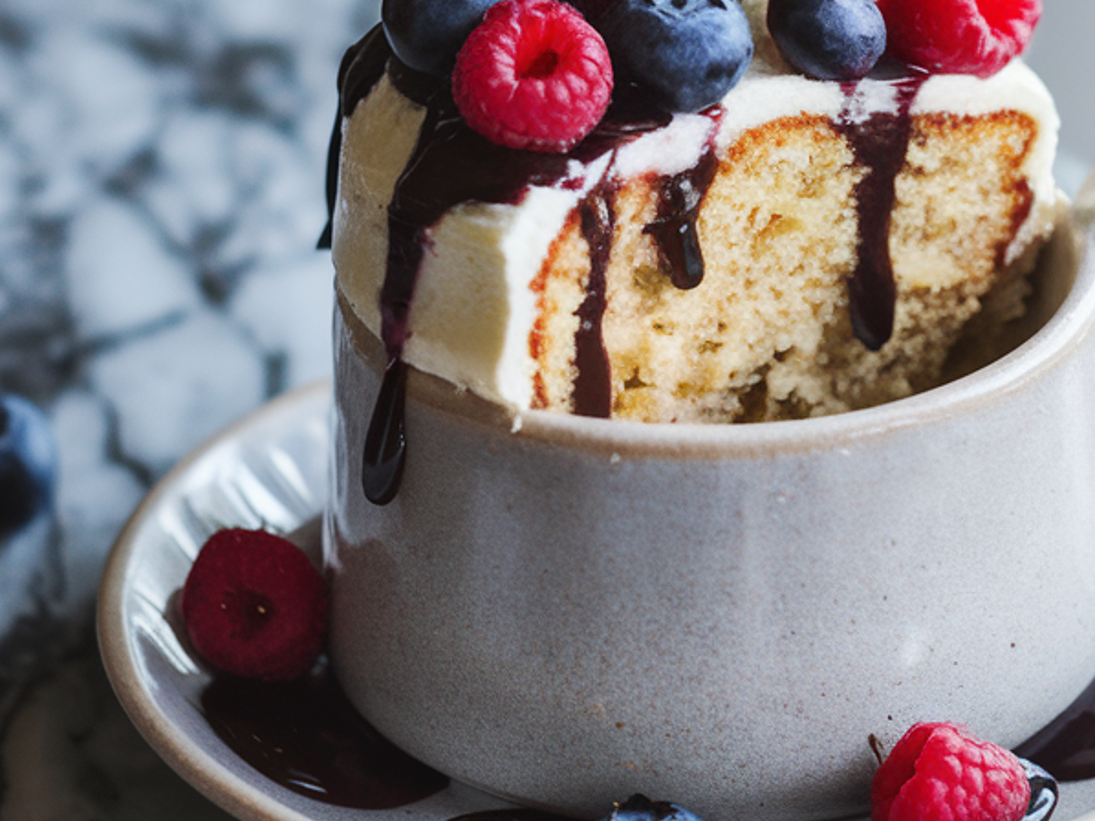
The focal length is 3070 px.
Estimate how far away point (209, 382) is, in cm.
48.2
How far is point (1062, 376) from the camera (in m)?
0.357
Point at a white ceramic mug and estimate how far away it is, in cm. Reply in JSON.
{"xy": [791, 539], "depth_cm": 34.0}
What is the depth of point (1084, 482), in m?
0.366
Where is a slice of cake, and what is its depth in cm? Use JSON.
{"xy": [691, 154], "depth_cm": 35.6}
